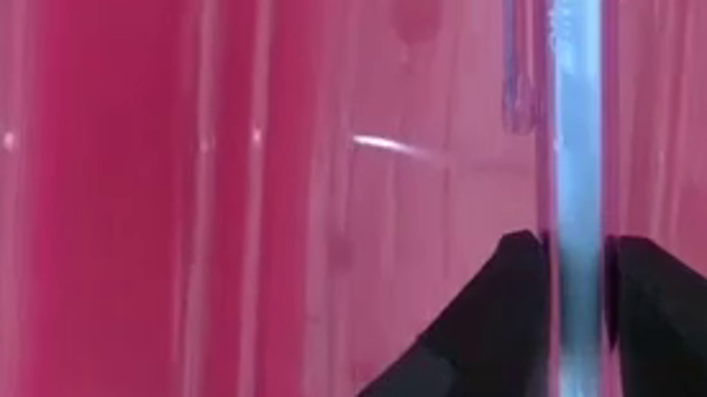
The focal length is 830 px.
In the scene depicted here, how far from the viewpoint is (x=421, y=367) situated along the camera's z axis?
0.236 ft

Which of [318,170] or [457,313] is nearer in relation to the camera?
[457,313]

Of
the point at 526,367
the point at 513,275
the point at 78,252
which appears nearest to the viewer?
the point at 526,367

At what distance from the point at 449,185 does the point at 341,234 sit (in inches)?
1.00

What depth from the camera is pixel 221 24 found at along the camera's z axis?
18.4cm

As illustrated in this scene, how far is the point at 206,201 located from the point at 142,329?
0.097ft

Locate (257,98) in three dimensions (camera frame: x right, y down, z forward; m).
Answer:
(-0.020, -0.022, 0.185)

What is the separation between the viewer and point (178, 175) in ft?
0.614

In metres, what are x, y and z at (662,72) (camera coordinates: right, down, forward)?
(0.066, -0.027, 0.168)

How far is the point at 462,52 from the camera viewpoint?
17.2cm

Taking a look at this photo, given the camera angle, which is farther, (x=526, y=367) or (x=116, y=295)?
(x=116, y=295)

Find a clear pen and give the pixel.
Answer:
(572, 26)

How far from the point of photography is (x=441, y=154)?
177 millimetres

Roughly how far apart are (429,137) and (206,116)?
49 millimetres

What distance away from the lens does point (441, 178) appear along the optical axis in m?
0.177

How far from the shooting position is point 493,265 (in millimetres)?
96

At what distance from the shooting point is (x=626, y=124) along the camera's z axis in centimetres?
17.0

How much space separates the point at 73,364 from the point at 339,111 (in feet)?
0.241
